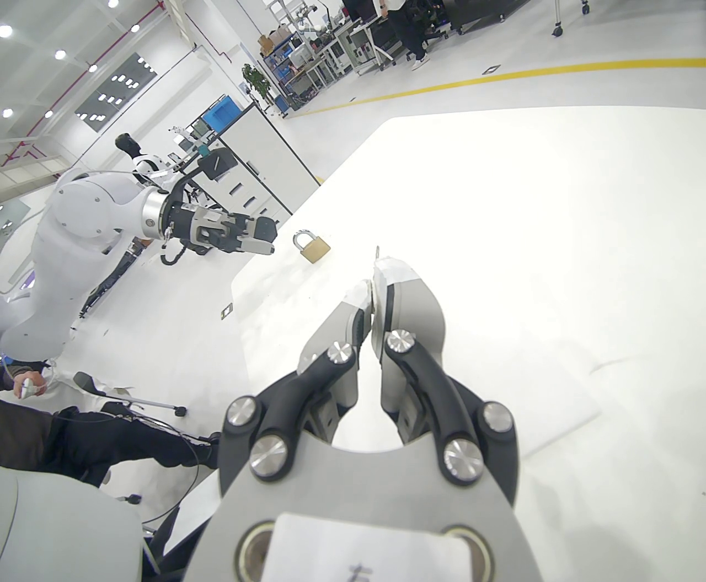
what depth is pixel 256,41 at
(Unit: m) 4.820
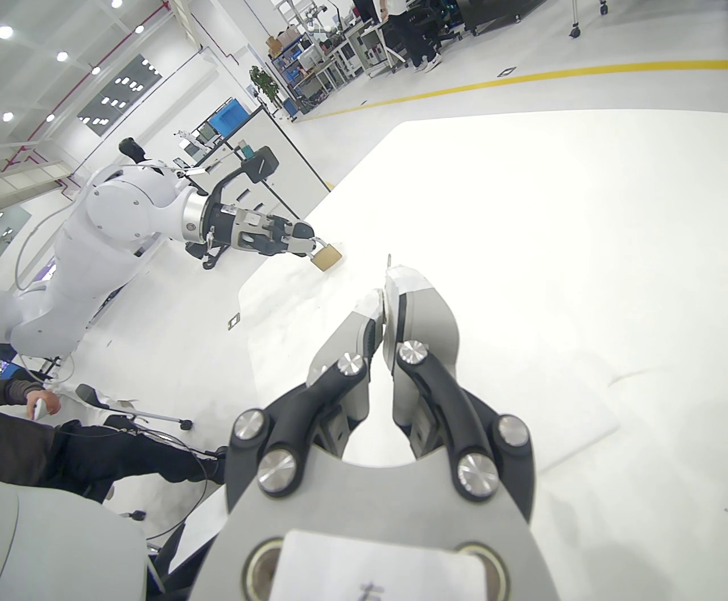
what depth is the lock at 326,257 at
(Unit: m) 0.471
